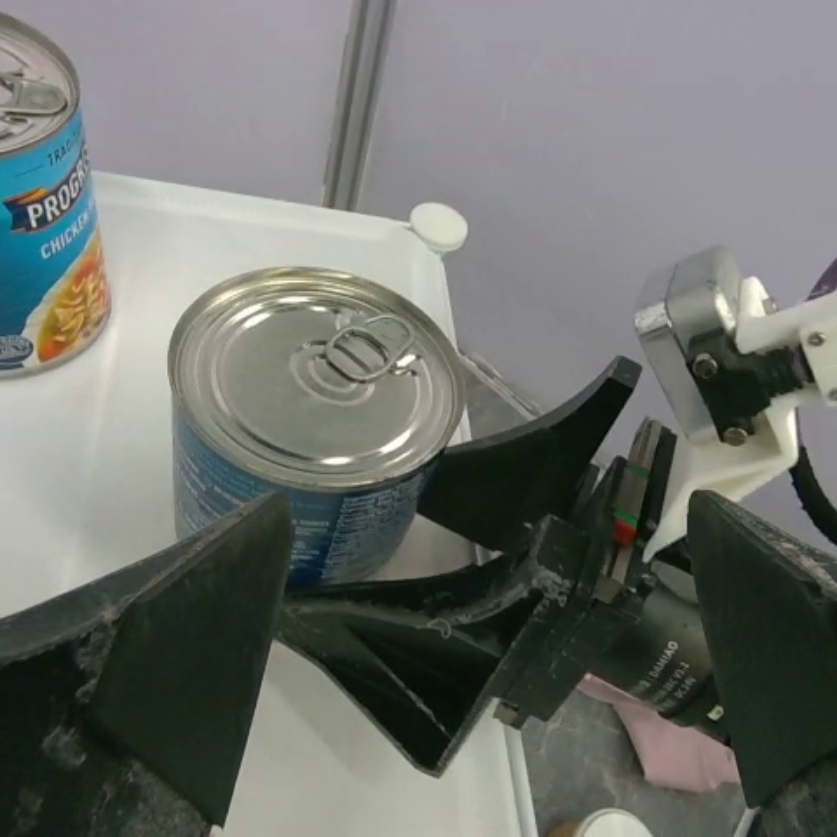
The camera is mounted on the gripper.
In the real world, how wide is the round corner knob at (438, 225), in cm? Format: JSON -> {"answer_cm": 3.7}
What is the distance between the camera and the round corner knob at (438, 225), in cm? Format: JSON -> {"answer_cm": 40.7}
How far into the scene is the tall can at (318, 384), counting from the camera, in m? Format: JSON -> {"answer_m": 0.195}
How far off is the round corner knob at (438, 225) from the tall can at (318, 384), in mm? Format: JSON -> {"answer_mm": 237}
